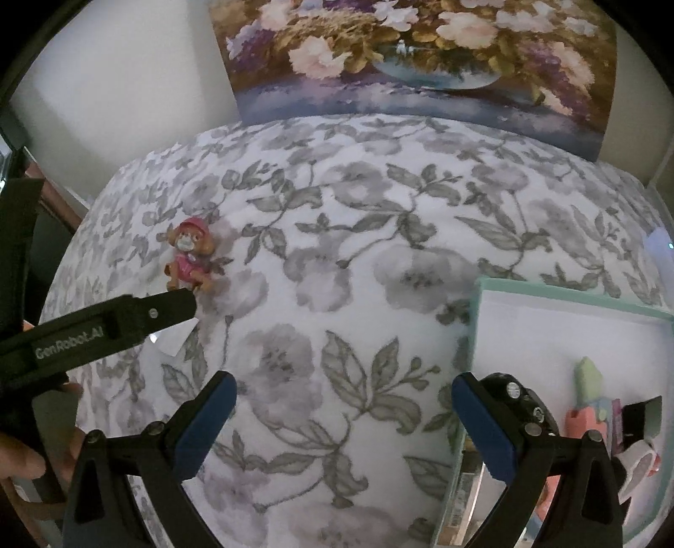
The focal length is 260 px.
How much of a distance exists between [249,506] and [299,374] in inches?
4.42

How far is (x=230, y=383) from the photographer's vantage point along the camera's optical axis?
0.099 m

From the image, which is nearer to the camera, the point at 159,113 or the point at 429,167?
the point at 429,167

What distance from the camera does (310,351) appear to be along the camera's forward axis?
0.177 meters

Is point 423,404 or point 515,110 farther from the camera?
point 515,110

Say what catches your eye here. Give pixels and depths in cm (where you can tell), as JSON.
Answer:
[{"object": "toy dog", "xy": [191, 258], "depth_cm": 20.5}, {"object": "tray", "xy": [569, 295]}, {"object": "pale green block", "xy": [589, 377]}]

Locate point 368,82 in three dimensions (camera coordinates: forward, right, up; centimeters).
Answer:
(26.1, 3.7, 29.1)

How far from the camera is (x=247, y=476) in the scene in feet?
0.471

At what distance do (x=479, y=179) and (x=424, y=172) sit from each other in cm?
5.9

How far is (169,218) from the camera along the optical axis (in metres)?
0.279

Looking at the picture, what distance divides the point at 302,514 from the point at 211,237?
25.3 cm

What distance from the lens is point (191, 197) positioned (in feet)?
0.942

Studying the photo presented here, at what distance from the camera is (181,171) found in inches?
13.00

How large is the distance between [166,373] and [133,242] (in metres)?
0.225

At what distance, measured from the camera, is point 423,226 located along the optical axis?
0.667ft

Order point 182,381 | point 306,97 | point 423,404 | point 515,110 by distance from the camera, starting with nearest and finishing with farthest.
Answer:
point 423,404 < point 182,381 < point 515,110 < point 306,97

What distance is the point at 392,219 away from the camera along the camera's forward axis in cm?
21.1

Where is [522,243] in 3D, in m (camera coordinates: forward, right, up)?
(0.181, 0.157, 0.046)
